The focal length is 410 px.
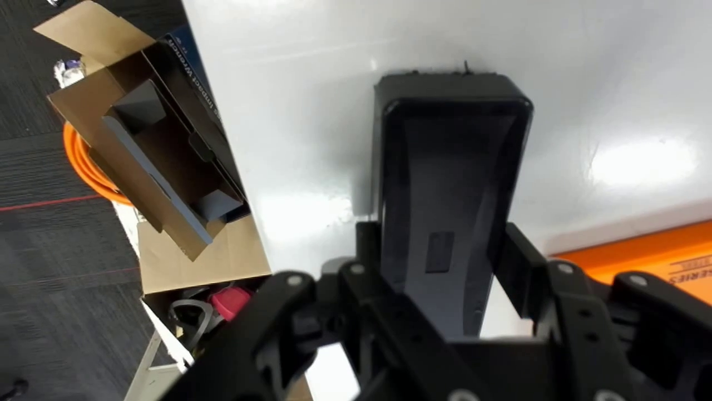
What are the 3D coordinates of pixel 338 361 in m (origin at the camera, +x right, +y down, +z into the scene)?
(-0.011, 0.088, 0.224)

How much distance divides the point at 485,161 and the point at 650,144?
84 mm

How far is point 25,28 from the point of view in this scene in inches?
41.10

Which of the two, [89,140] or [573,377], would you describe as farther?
[89,140]

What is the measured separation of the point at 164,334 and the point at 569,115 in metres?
0.975

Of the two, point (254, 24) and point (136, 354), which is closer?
point (254, 24)

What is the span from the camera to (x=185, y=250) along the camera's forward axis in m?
0.742

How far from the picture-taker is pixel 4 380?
171.8cm

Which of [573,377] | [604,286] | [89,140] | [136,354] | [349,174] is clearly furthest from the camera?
[136,354]

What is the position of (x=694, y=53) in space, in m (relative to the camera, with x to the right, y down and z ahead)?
(0.122, -0.054, 0.149)

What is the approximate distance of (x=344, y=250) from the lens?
185 millimetres

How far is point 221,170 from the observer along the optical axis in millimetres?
687

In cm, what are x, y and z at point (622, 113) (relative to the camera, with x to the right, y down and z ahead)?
(10.3, -3.4, 16.0)

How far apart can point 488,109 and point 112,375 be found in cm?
212.2

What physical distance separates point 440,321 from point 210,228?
25.38 inches

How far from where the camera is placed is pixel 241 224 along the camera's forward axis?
907 mm

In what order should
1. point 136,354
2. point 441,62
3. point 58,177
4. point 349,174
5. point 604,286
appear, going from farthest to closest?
point 136,354 > point 58,177 > point 349,174 > point 441,62 > point 604,286

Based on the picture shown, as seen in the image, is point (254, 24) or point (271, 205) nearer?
point (254, 24)

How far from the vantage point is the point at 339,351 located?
0.721 feet

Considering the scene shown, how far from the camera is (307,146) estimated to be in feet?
0.514

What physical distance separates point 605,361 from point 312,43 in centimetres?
12.1

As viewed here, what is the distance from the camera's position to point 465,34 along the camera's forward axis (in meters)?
0.140

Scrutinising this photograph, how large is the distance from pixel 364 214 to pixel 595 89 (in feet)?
0.332
